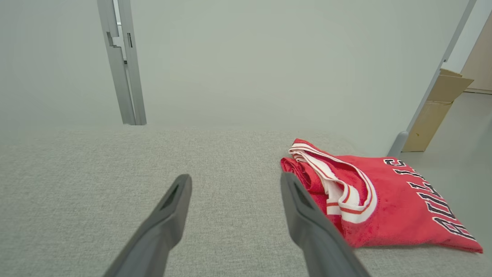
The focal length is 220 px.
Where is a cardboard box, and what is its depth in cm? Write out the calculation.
Location: (451, 84)
Opposite edges: (419, 151), (457, 73)
Apparent size = sqrt((457 - 419)^2 + (151 - 73)^2) = 87 px
True size ≈ 44.8 cm
Depth = focal length * true size / apparent size = 220 * 44.8 / 87 = 113.3 cm
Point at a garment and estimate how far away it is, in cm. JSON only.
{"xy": [385, 207], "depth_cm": 24.4}
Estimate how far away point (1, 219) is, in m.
0.212
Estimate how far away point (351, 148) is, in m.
0.424
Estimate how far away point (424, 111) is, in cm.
112.8
